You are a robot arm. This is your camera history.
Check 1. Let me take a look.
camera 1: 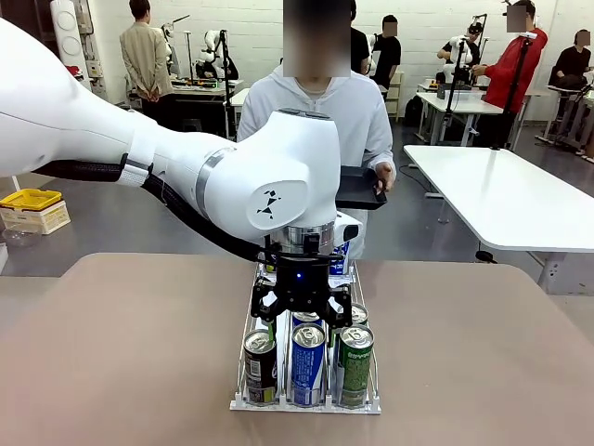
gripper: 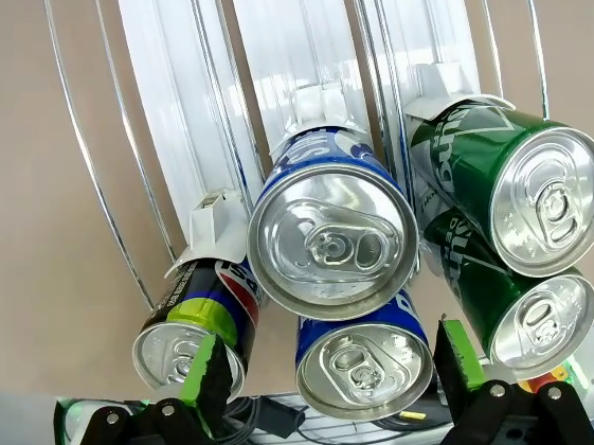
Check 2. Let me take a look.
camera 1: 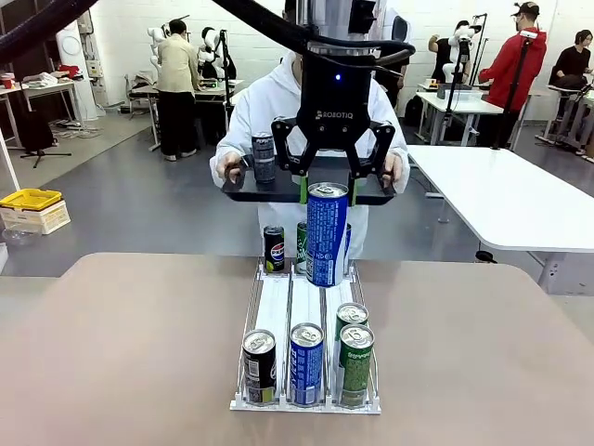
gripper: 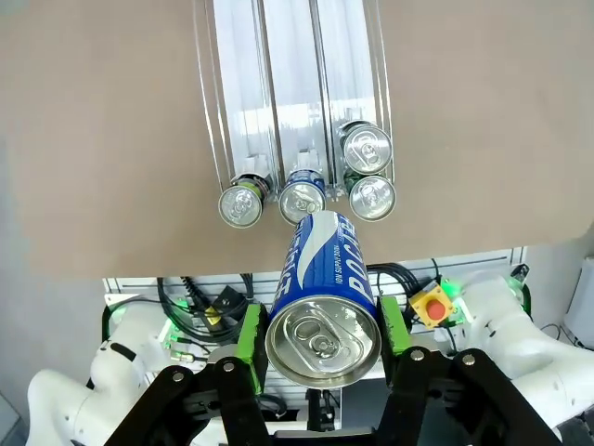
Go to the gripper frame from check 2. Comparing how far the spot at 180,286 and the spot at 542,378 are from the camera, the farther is the spot at 180,286.
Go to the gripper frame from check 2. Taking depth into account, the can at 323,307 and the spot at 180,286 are 67.7 centimetres apart.
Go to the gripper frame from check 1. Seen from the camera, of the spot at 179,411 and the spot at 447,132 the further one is the spot at 447,132.
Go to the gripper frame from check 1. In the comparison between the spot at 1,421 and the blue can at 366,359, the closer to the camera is the blue can at 366,359.
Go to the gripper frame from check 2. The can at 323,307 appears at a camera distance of 13.1 centimetres.
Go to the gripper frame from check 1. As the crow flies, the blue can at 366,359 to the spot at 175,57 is 20.2 centimetres.
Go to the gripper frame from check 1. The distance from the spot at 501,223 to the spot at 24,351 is 45.3 centimetres.
